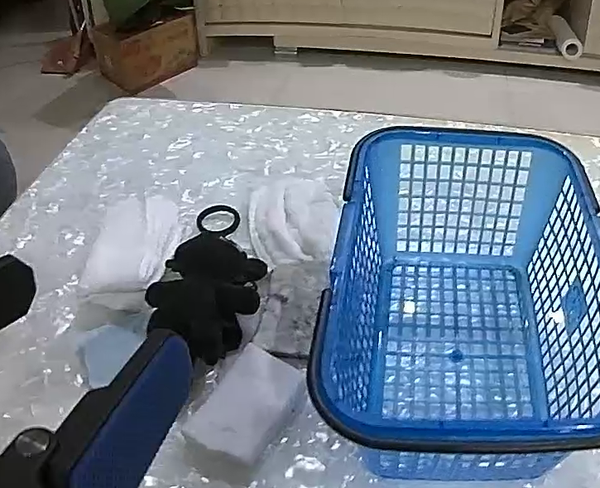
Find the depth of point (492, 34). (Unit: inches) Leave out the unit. 62.1
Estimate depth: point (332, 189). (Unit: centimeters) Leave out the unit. 56.6
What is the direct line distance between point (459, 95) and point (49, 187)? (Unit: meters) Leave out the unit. 1.333
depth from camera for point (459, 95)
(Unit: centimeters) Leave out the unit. 154.9
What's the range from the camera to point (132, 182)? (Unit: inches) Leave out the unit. 24.0
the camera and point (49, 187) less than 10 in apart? no
